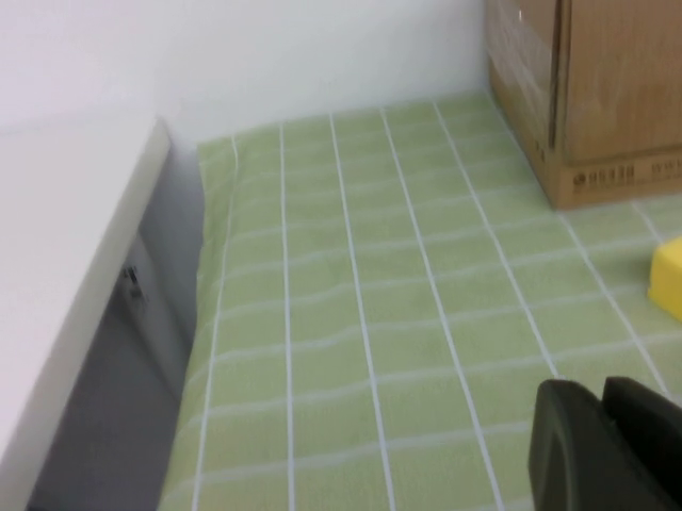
Given 0.8 meters, is the surface at (482, 338) nearer the camera than that? Answer yes or no.
yes

camera to the surface at (322, 277) distance pls
0.428 meters

At what distance from the camera does the surface at (278, 21) appear?
0.574 meters

